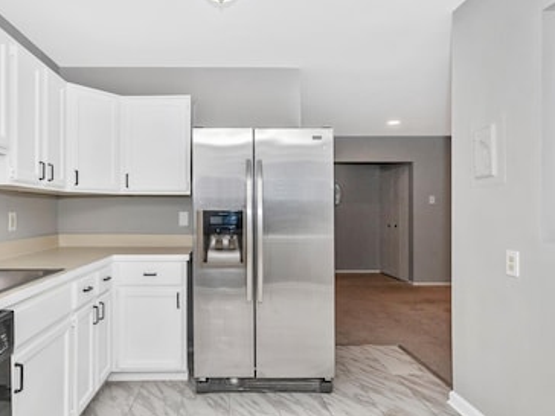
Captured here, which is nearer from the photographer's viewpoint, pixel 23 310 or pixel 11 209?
pixel 23 310

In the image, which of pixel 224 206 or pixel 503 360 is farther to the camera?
pixel 224 206

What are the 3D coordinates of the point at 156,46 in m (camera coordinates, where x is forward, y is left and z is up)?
(3.04, 0.90, 1.18)

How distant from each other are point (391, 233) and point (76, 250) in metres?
6.02

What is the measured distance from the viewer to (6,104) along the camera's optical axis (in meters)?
2.07

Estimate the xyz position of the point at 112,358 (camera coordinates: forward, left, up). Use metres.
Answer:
(2.76, 1.11, -1.00)

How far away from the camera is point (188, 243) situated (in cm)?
351

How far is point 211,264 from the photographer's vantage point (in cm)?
282

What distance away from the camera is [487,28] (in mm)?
2366

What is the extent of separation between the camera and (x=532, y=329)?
2055 mm

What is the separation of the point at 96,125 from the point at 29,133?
0.71 metres

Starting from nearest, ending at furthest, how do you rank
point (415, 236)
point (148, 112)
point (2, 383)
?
point (2, 383), point (148, 112), point (415, 236)

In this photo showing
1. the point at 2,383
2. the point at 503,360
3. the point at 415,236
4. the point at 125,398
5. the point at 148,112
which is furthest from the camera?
the point at 415,236

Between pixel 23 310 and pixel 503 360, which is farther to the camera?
pixel 503 360

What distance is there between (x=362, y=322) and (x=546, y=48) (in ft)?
11.0

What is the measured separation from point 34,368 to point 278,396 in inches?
63.0

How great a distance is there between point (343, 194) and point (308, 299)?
18.5ft

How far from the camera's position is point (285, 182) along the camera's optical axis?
283 cm

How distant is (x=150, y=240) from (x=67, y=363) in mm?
1520

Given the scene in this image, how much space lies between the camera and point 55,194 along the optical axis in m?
3.13

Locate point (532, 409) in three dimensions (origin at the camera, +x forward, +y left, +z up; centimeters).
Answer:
(205, -113, -90)

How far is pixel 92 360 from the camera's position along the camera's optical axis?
2.39m

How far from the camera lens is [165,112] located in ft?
10.5
